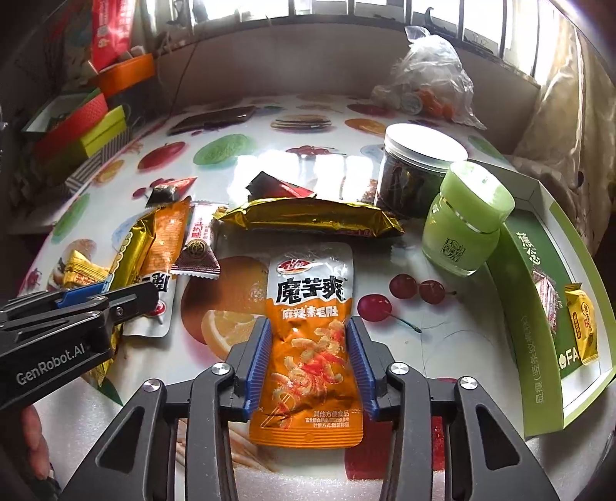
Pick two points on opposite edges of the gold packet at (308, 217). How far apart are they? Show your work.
True span ≈ 2.3 cm
Edge pixels: (308, 231), (310, 197)
Apparent span = √((310 - 308)² + (231 - 197)²) = 34 px
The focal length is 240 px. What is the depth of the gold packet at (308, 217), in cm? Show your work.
Depth = focal length × true span / apparent span = 240 × 2.3 / 34 = 16.2 cm
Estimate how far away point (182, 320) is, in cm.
13.1
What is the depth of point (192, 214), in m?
0.17
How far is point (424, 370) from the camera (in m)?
0.11
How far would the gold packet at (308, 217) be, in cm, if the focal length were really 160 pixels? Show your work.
Depth = focal length × true span / apparent span = 160 × 2.3 / 34 = 10.8 cm
